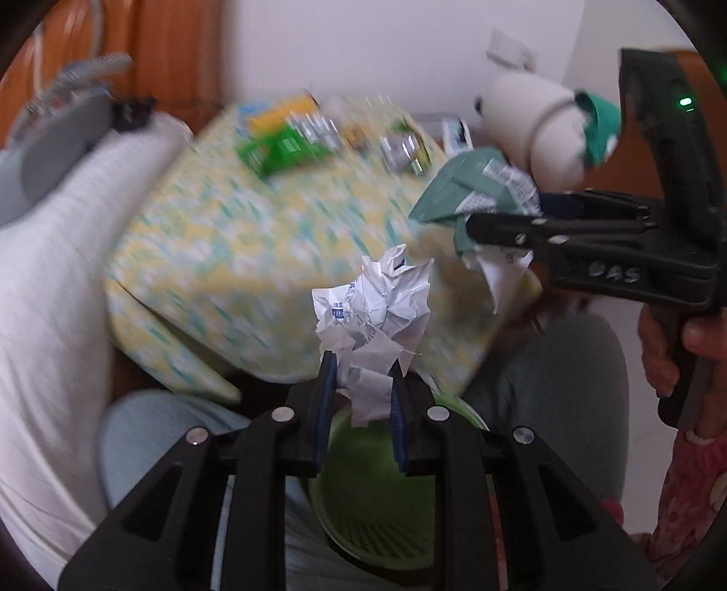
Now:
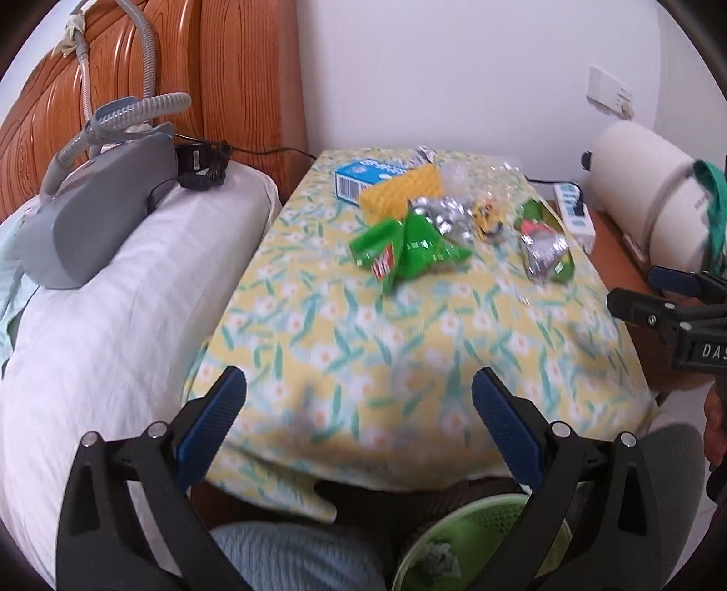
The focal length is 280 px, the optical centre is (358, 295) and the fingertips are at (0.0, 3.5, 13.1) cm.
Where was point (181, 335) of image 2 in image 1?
[111, 223]
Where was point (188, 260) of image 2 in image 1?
[119, 176]
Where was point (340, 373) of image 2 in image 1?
[222, 228]
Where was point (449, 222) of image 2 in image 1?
[314, 131]
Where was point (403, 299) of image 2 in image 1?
[276, 185]
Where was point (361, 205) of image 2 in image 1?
[250, 127]
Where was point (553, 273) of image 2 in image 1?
[409, 169]
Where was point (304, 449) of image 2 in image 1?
[195, 287]
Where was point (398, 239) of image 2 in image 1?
[271, 141]
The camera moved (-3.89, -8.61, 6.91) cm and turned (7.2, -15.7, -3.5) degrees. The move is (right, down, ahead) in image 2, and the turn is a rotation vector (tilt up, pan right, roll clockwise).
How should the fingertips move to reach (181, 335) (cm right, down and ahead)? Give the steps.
Match in image 1: (111, 223)
Lens distortion: too large to triangulate
Depth by eye ≈ 18.8 cm
Right of the camera ≈ -14.0 cm
Down from the camera ≈ 3.1 cm
From the fingertips = (right, down, depth) − fingertips = (-14.0, 3.1, 18.8) − (0.0, 3.5, 13.1) = (-14.0, -0.4, 5.7) cm
Would the fingertips close on that exact spot? no
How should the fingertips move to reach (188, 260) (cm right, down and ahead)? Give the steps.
Match in image 1: (119, 176)
Lens distortion: too large to triangulate
Depth by eye ≈ 22.1 cm
Right of the camera ≈ -15.5 cm
Down from the camera ≈ -3.2 cm
From the fingertips = (right, down, depth) − fingertips = (-15.5, -3.2, 22.1) − (0.0, 3.5, 13.1) = (-15.5, -6.7, 9.0) cm
Would the fingertips close on that exact spot? no
